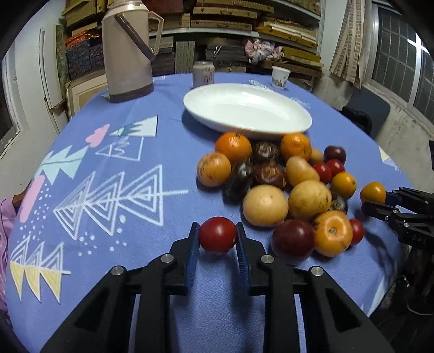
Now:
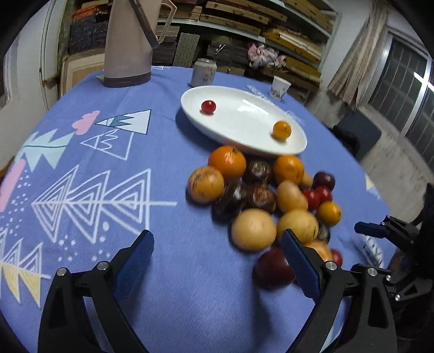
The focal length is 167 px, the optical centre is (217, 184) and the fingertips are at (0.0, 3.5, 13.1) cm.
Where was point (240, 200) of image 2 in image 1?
[246, 176]
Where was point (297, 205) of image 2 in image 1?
[306, 176]
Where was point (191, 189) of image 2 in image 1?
[199, 174]
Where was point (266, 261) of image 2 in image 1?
[281, 233]
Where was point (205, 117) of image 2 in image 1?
[208, 112]
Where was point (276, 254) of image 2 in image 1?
[290, 224]
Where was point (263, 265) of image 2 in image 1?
[278, 238]
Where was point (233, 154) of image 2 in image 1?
[237, 137]
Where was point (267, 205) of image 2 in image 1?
[277, 181]
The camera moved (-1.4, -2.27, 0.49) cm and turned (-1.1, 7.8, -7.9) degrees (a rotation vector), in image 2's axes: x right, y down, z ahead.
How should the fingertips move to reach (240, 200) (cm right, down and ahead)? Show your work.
In image 1: (246, 176)
Lens distortion: small
Corrected for the turn = (246, 176) rotated by (1.1, -7.8, 7.9) degrees = (224, 175)
Parallax in y = 175 - 200 = -25 px
Pixels from centre = 175 - 184 = -9 px
Depth = (focal length * move down - pixels from centre * move ahead) / parallax = (167 * (-2.27) - (-9) * 0.49) / (-25) = (-379.09 - (-4.41)) / (-25) = -374.68 / (-25) = 15.0 cm
Right of the camera = (x - centre x) * depth / focal length = (240 - 217) * 15.0 / 167 = 2.1 cm
Down from the camera = (y - centre y) * depth / focal length = (200 - 184) * 15.0 / 167 = 1.4 cm
Offset = (right, down, depth) - fingertips = (2.1, 1.4, 15.0) - (0.0, 3.5, 13.1) = (2.1, -2.1, 1.9) cm
Between the fingers? no
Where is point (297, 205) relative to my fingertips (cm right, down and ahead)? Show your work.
In image 1: (306, 176)
Lens distortion: noticeable, but triangulation still works here
Corrected for the turn = (306, 176) rotated by (1.1, -7.8, 7.9) degrees = (279, 183)
Parallax in y = 183 - 205 = -22 px
Pixels from centre = 183 - 184 = -1 px
Depth = (focal length * move down - pixels from centre * move ahead) / parallax = (167 * (-2.27) - (-1) * 0.49) / (-22) = (-379.09 - (-0.49)) / (-22) = -378.6 / (-22) = 17.2 cm
Right of the camera: about 8.9 cm
Down from the camera: about 2.3 cm
Offset = (right, down, depth) - fingertips = (8.9, 2.3, 17.2) - (0.0, 3.5, 13.1) = (8.9, -1.2, 4.1) cm
Between the fingers? no
